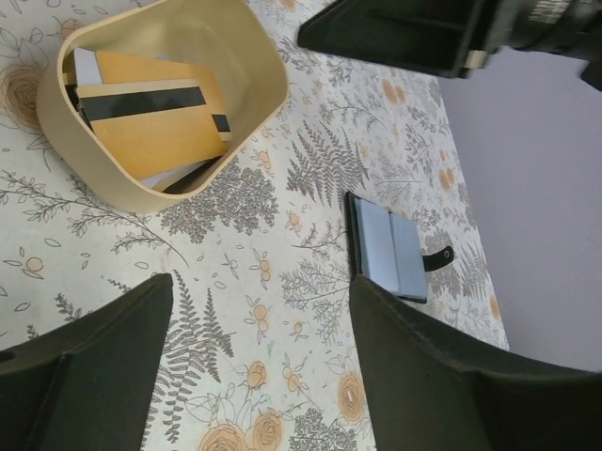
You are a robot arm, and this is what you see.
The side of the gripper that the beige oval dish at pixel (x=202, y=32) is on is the left.
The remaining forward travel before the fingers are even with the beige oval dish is 24.5 cm.
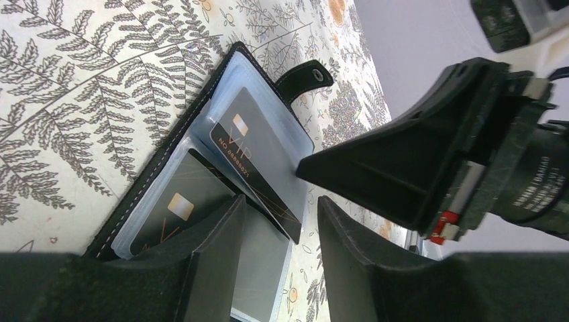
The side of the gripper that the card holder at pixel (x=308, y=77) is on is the right.
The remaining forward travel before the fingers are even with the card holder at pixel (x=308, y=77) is 9.5 cm.
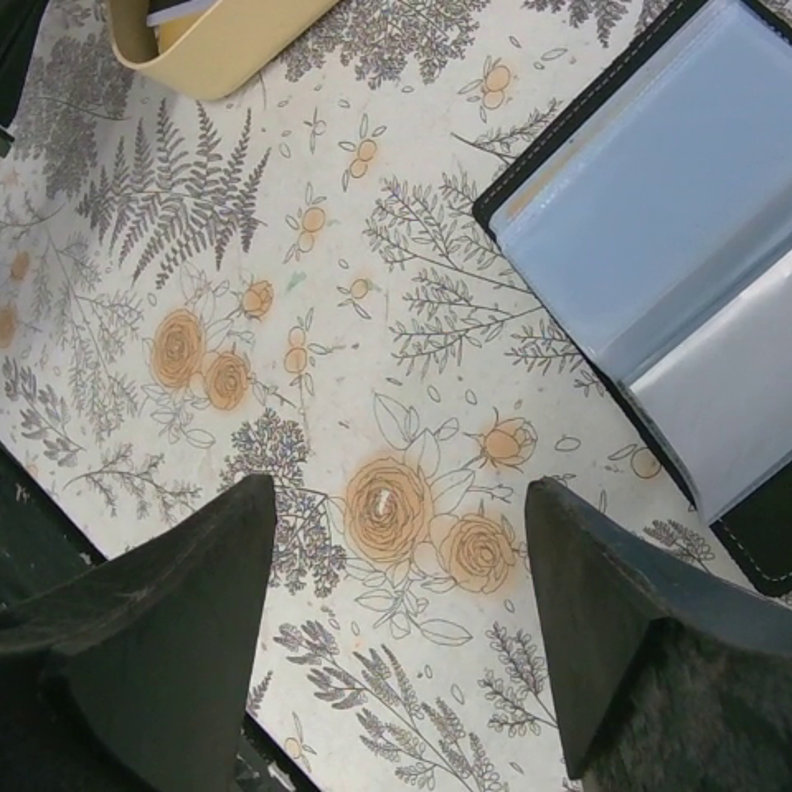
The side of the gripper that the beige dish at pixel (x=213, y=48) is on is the left.
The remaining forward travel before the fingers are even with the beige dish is 23.6 cm.
